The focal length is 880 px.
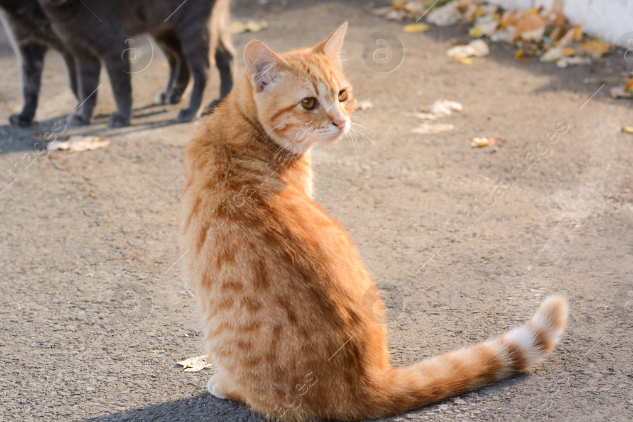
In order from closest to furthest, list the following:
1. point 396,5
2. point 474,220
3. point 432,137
point 474,220 → point 432,137 → point 396,5

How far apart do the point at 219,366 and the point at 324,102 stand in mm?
1004

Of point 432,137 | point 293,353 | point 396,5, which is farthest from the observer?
point 396,5

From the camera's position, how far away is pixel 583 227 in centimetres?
406

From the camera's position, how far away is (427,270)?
12.3ft

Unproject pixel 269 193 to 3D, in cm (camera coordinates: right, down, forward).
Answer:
(-16, -6, 289)

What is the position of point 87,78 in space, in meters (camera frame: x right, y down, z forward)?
(-1.35, -0.78, 5.09)

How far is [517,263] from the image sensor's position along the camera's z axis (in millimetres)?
3791

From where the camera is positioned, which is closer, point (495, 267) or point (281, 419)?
point (281, 419)

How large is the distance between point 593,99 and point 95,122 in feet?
9.83

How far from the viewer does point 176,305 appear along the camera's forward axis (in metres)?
3.54

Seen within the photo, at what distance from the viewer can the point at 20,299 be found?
358 centimetres

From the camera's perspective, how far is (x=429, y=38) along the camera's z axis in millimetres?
6296

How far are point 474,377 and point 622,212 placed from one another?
1662 mm

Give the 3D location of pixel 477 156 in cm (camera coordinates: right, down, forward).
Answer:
(86, -29, 474)

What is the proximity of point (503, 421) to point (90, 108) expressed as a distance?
3.34m

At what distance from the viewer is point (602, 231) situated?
402cm

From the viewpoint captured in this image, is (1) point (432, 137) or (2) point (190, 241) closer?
(2) point (190, 241)

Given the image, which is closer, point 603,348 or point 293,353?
point 293,353

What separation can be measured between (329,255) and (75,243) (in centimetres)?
169

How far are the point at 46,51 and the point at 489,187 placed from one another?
3013 mm

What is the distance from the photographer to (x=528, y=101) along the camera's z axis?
531 centimetres

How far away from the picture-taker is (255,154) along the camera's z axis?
10.1 feet
